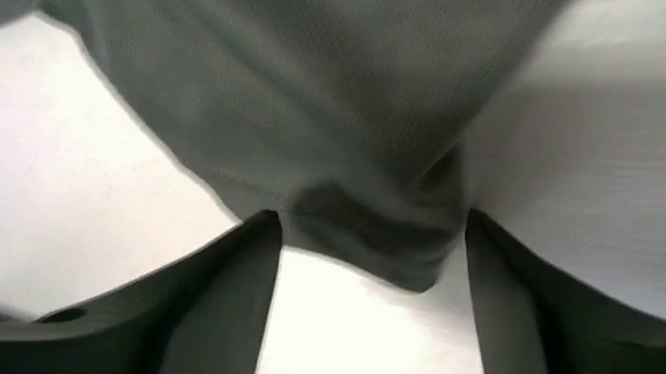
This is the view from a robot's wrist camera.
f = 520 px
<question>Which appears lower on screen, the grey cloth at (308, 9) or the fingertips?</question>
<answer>In the frame, the fingertips appear lower than the grey cloth at (308, 9).</answer>
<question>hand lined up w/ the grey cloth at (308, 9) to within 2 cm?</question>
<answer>Nope</answer>
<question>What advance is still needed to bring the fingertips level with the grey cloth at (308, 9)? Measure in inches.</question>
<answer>Around 1.2 in to go.</answer>
